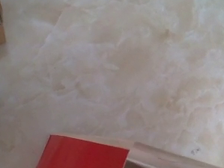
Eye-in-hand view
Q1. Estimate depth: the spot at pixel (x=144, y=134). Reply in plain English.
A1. Seen from the camera, the spot at pixel (x=144, y=134) lies at a depth of 35.8 centimetres.

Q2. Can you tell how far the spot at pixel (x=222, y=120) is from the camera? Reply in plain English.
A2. Measured from the camera, the spot at pixel (x=222, y=120) is 39.3 centimetres away.

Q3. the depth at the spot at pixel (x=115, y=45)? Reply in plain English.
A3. In camera coordinates, the spot at pixel (x=115, y=45) has a depth of 36.5 centimetres.

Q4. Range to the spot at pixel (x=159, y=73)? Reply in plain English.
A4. The photo places the spot at pixel (x=159, y=73) at a depth of 37.6 centimetres.

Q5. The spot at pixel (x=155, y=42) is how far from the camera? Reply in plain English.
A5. The spot at pixel (x=155, y=42) is at a depth of 38.1 centimetres.

